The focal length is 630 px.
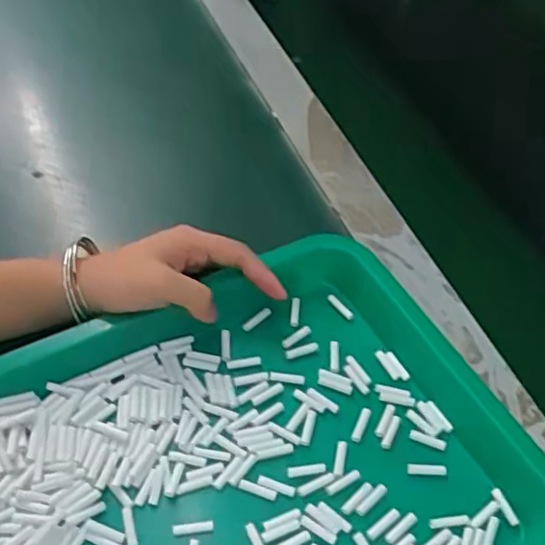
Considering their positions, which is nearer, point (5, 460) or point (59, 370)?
point (5, 460)

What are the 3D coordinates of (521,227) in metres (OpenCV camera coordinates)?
(0.574, -0.098, 1.468)

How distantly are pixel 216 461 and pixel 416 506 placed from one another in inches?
4.72

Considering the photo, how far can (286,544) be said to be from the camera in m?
0.334

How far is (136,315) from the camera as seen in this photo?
394mm

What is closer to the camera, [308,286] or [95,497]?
[95,497]

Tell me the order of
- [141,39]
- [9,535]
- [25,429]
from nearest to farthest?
[9,535], [25,429], [141,39]

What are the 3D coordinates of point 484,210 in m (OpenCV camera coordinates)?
(0.515, -0.145, 1.551)

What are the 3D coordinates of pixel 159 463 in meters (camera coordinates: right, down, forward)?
(-0.066, 0.112, 0.358)

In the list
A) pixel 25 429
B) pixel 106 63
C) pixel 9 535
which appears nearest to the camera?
pixel 9 535

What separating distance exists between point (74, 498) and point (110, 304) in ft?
0.387

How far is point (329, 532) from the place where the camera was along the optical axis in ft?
1.116

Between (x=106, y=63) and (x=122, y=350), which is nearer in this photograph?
(x=122, y=350)

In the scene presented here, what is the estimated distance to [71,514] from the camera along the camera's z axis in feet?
1.087

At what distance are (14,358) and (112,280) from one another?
7.4cm

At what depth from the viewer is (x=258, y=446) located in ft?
1.212

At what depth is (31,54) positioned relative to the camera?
1112 mm

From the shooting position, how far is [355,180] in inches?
21.14

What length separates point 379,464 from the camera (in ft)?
1.208

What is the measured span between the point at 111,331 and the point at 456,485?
231 millimetres

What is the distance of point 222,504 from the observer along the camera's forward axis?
34.9 cm

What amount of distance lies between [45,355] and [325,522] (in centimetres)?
19.5

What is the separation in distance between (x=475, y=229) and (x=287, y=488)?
4.635 feet
